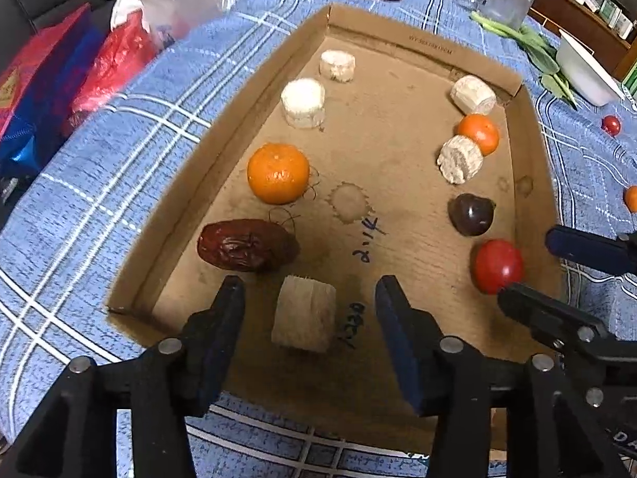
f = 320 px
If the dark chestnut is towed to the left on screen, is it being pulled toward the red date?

yes

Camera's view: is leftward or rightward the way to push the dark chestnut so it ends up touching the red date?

leftward

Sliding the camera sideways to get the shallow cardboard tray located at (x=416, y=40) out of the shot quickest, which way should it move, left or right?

left

